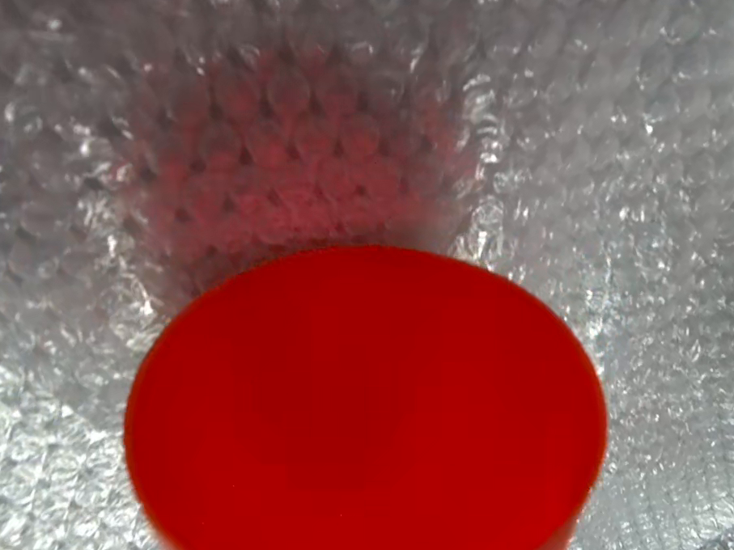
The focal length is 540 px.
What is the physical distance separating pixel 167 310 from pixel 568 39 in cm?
10.8

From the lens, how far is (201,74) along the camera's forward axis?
0.107 m

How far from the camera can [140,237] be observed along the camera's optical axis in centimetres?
11.8

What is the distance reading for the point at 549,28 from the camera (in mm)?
121

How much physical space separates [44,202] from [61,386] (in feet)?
0.154

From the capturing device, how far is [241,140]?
116 mm

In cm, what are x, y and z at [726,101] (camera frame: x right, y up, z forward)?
(9.4, 4.2, 14.6)

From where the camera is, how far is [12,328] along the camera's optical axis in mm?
120

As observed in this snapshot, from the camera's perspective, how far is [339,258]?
12.7 cm

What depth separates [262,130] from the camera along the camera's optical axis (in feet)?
0.382

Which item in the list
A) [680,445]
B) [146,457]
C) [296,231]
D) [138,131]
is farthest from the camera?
[680,445]

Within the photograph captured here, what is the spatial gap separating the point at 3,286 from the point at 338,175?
75 millimetres

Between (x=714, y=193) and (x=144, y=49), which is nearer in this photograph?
(x=144, y=49)

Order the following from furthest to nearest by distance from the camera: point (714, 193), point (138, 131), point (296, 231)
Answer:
point (714, 193)
point (296, 231)
point (138, 131)

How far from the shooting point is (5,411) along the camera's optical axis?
0.130m

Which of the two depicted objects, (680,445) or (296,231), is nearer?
(296,231)

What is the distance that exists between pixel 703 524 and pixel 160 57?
31.5 centimetres

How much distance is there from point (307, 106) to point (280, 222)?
0.026 m

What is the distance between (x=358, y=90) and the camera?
0.117 meters

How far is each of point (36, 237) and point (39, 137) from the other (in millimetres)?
20

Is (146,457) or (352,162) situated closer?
(146,457)

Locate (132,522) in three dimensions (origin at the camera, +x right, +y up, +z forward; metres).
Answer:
(-0.071, -0.070, 0.161)

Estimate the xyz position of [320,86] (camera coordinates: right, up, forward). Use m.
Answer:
(-0.010, 0.037, 0.115)
